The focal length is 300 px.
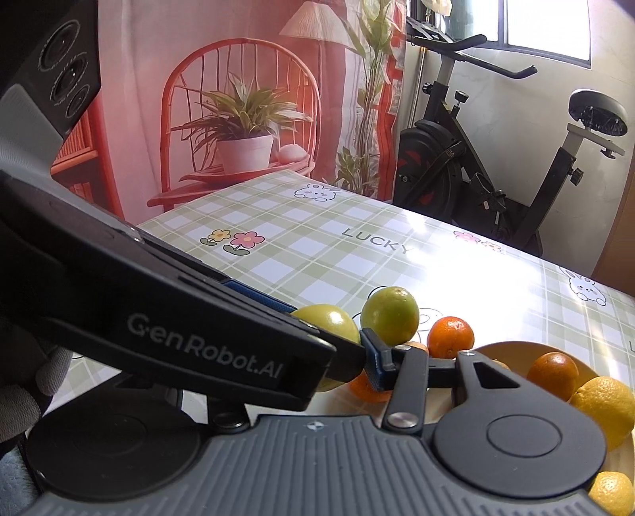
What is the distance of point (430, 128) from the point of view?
1.017 meters

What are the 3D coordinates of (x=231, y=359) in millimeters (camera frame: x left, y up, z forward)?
(16, -18, 53)

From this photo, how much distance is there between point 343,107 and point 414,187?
533 millimetres

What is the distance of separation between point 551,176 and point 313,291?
84.7cm

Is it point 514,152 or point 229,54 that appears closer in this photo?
point 229,54

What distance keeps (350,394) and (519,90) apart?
4.283 feet

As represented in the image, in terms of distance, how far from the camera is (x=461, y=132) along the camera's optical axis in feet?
3.020

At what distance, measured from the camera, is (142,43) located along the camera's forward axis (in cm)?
39.5

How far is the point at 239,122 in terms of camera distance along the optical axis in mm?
607

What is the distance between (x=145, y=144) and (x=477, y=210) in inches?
41.53

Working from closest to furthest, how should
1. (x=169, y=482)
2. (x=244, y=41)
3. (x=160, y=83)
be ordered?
(x=169, y=482), (x=160, y=83), (x=244, y=41)

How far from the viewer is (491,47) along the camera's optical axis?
2.949 ft

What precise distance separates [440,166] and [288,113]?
644mm

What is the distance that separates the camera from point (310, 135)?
0.724m

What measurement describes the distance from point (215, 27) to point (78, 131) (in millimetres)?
359

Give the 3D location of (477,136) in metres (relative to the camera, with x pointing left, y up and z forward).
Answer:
(-0.739, 0.569, 1.115)

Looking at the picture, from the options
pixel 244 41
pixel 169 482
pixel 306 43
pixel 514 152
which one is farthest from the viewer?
pixel 514 152

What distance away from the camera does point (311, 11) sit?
55.9 centimetres

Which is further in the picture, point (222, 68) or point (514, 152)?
point (514, 152)

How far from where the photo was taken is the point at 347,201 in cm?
46.9

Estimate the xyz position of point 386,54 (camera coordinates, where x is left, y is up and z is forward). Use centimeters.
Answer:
(-25.0, 71.8, 82.1)

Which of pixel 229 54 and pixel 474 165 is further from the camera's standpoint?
pixel 474 165

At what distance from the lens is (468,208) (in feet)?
3.292
